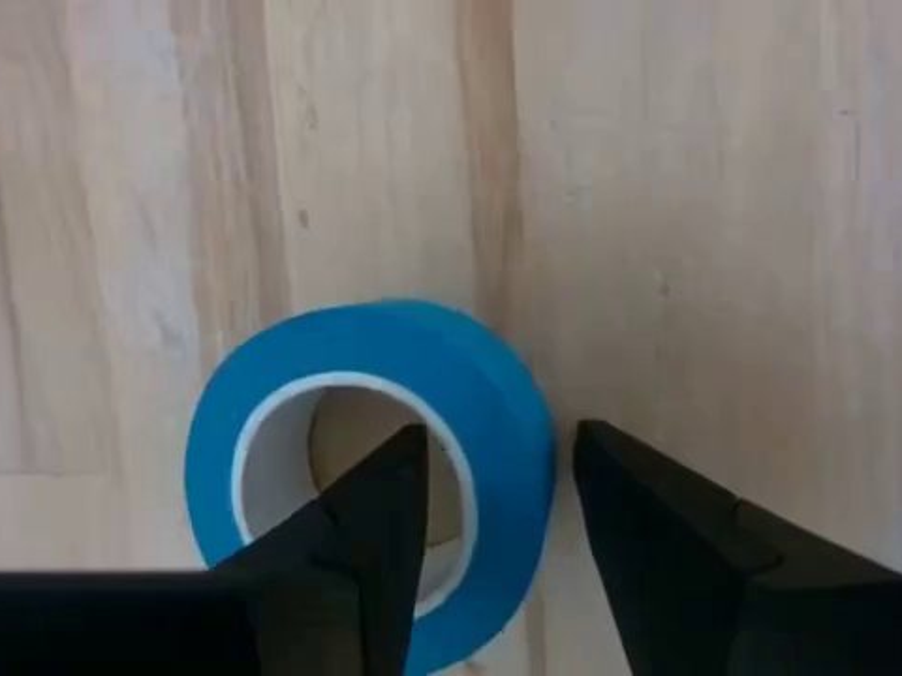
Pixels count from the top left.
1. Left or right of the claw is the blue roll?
Left, as far as I can tell.
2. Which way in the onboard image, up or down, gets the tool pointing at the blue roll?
The gripper should go up.
